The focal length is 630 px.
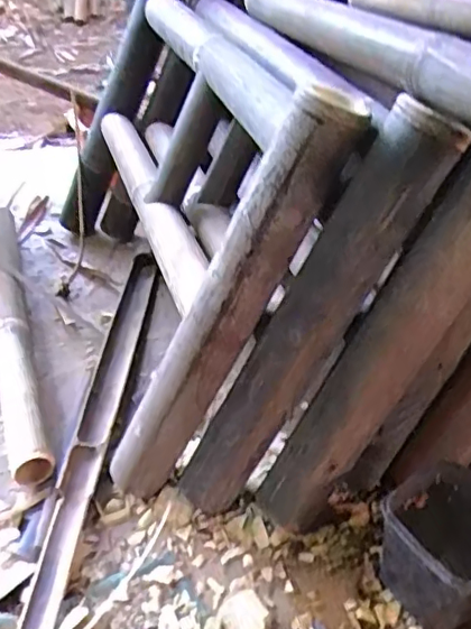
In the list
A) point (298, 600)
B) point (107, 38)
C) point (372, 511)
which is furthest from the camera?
point (107, 38)

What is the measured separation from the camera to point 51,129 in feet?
6.614

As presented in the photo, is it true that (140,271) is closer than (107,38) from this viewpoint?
Yes

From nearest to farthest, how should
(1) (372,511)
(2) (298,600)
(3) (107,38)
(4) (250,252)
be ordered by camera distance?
1. (4) (250,252)
2. (2) (298,600)
3. (1) (372,511)
4. (3) (107,38)

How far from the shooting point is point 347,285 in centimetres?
59.0

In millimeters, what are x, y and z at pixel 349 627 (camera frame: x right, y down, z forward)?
(116, 317, 654)

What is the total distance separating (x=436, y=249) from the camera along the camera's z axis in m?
0.568

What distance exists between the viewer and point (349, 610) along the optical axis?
0.668 metres

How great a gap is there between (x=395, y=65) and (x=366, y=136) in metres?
0.064

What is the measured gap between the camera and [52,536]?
27.59 inches

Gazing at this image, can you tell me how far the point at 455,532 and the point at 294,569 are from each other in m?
0.179

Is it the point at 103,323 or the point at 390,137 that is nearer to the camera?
the point at 390,137

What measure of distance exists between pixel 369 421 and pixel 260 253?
205 millimetres

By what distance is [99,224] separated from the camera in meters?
1.194

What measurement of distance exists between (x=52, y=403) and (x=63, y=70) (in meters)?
1.908

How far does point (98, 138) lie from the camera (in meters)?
1.100

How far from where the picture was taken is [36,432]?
78.7 centimetres

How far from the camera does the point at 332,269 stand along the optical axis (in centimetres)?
59.2

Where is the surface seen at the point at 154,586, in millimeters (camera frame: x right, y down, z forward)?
(-86, 287, 678)

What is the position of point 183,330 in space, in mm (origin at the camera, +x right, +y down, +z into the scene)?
(-54, 16, 660)

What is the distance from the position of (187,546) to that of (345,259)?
37.1 centimetres

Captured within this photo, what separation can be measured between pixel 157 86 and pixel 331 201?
0.549 m

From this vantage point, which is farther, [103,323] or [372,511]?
[103,323]
